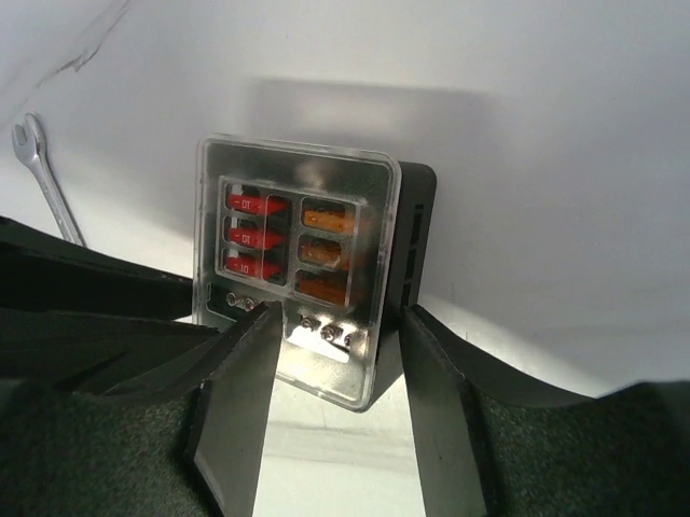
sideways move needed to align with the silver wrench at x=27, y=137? left 21.8 cm
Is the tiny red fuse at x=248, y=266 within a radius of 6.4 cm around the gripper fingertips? yep
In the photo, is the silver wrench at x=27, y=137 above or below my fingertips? above
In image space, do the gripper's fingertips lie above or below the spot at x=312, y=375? above
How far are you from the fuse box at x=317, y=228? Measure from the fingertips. 2.9 cm
